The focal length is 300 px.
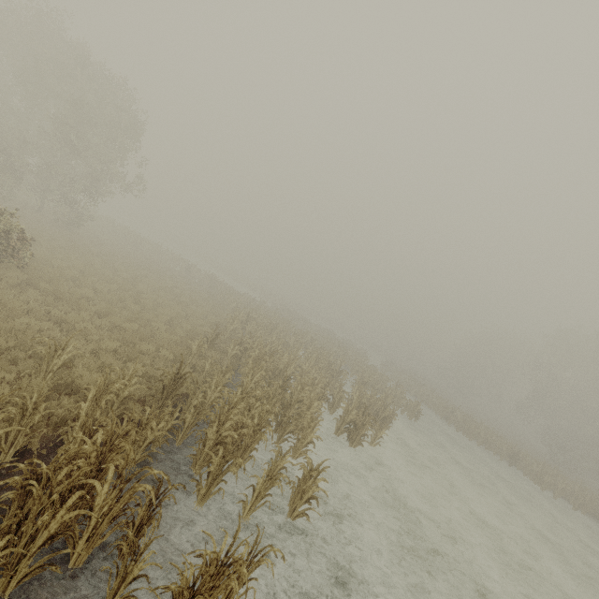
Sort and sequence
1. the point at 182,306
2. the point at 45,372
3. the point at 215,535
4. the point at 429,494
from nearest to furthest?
the point at 215,535 < the point at 45,372 < the point at 429,494 < the point at 182,306

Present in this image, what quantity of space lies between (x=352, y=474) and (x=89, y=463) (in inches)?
368

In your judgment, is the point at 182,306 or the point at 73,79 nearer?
the point at 182,306

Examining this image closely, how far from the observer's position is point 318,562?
6684 millimetres

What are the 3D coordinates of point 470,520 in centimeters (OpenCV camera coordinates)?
(724, 939, 1270)

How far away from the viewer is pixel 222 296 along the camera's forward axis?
91.3 feet

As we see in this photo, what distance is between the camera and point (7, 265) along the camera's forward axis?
11352 millimetres

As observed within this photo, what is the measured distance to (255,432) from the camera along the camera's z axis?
304 inches

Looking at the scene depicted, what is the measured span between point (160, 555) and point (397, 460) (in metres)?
12.7

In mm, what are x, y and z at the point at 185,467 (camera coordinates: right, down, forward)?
(-2716, 4012, 7152)

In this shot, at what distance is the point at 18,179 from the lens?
765 inches

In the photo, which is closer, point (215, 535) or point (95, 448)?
point (95, 448)

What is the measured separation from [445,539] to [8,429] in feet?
41.9

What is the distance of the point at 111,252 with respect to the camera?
23.8m

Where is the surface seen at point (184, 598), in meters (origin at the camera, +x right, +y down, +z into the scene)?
(-1.38, 3.60, 3.60)

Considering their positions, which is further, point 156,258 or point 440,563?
point 156,258

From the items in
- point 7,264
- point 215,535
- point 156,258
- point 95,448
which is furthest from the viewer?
point 156,258

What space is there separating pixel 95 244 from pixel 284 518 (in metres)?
24.3

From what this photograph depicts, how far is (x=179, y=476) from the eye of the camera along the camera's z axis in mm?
6797

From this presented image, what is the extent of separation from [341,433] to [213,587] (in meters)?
9.88
